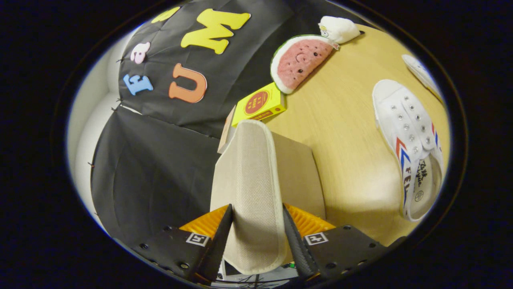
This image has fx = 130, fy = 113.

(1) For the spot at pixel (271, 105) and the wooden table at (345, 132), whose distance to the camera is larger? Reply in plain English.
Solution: I think the spot at pixel (271, 105).
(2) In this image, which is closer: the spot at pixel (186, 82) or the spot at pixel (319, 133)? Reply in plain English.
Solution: The spot at pixel (319, 133).
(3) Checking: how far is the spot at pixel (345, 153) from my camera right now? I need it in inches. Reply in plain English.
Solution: About 7.9 inches.
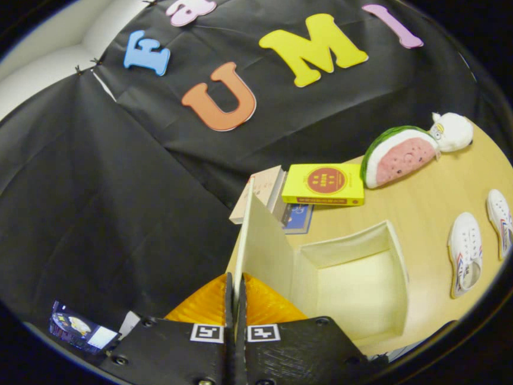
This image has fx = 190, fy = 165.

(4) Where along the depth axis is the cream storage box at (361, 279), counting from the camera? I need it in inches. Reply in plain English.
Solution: The depth is 13.5 inches.
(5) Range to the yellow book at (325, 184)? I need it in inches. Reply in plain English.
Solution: It's roughly 23.7 inches from the lens.
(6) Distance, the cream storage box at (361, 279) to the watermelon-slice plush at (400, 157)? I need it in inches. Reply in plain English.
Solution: I get 16.1 inches.
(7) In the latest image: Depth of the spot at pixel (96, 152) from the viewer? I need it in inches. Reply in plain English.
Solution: That's 25.5 inches.
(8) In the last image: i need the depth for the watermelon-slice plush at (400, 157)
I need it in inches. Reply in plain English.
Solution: Around 17.7 inches.
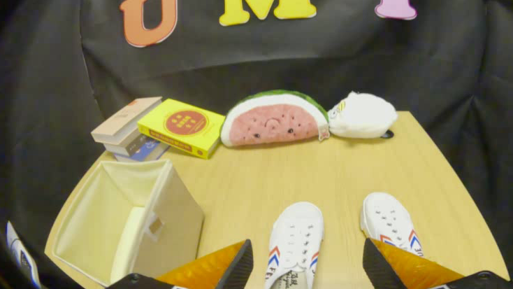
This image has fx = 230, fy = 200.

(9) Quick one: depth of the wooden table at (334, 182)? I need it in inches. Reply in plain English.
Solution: I'd say 18.4 inches.
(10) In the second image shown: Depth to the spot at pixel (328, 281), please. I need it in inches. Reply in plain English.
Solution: Depth: 15.3 inches.
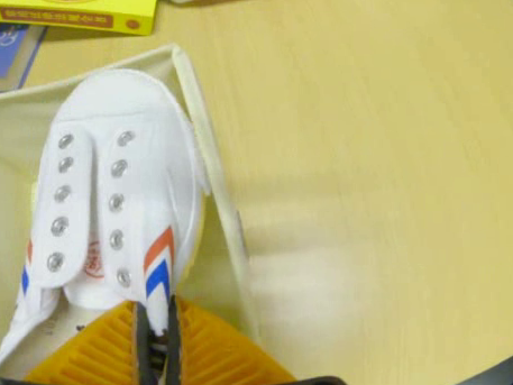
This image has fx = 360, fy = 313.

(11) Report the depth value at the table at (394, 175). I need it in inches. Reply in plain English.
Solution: Roughly 13.8 inches.
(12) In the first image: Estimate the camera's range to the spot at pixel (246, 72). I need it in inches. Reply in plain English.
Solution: The depth is 25.0 inches.
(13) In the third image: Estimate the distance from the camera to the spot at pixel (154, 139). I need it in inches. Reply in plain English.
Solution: It's about 27.5 inches away.
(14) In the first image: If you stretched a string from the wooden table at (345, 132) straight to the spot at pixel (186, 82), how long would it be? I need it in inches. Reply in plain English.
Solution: My estimate is 37.4 inches.
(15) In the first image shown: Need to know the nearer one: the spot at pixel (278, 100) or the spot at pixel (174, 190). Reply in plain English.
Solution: It's the spot at pixel (278, 100).
